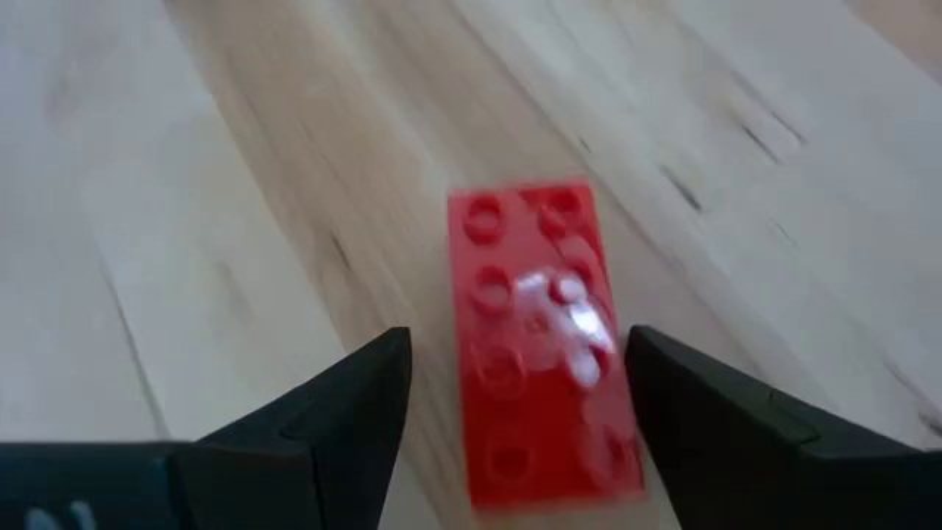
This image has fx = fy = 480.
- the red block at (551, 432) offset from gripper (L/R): Right by 3 mm
